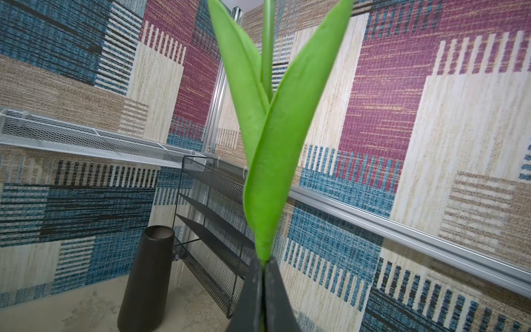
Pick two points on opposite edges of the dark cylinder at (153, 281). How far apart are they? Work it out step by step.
Actual size ≈ 8.7 cm
Edges: (129, 275), (168, 285)
Size in pixels = √((168 - 129)² + (285 - 275)²) = 40 px
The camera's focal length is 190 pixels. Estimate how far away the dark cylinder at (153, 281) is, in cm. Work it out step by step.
Depth = focal length · actual size / size in pixels = 190 · 8.7 / 40 = 41.3 cm
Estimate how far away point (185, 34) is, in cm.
62.8
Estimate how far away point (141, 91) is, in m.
0.57
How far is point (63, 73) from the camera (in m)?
0.45
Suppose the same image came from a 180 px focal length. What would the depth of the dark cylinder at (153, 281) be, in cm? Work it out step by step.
Depth = focal length · actual size / size in pixels = 180 · 8.7 / 40 = 39.1 cm
